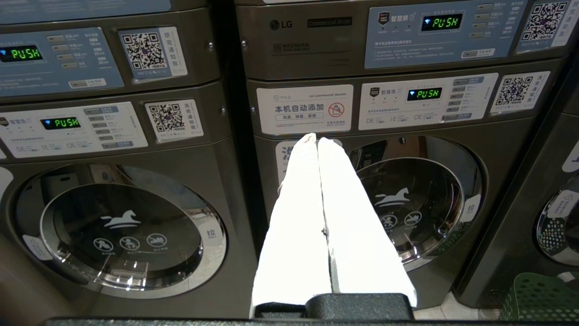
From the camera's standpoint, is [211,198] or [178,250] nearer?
[211,198]

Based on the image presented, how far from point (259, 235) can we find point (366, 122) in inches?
19.30

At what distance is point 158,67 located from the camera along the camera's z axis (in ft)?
1.79

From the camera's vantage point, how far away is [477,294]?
1.11 meters

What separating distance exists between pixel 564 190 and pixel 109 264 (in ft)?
4.23

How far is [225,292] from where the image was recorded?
1004 mm

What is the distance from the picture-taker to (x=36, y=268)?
87.7 cm

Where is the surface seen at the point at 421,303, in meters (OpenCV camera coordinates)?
(0.508, 0.522, 1.134)

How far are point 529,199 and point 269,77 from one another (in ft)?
2.59

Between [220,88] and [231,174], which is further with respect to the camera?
[231,174]

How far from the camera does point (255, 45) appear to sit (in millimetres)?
540

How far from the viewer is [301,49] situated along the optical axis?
53.6 centimetres

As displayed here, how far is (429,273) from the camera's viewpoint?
100.9 centimetres

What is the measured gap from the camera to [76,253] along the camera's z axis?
0.84 m

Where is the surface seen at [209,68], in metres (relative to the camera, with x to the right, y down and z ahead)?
(-0.153, -0.190, 0.573)

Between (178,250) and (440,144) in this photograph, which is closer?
(440,144)

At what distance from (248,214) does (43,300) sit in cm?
77.1
